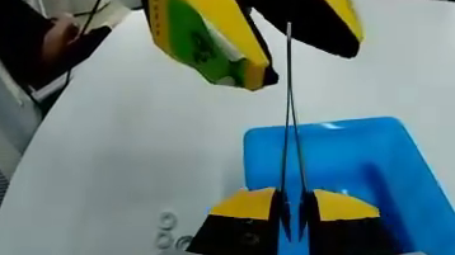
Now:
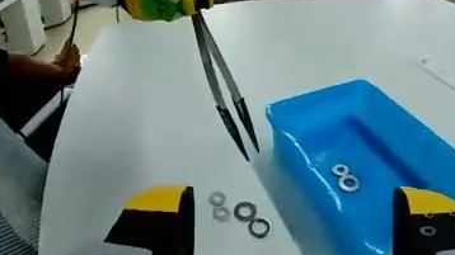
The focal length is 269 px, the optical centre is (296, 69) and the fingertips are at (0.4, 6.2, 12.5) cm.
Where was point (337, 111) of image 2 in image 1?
[354, 153]
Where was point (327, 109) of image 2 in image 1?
[339, 148]
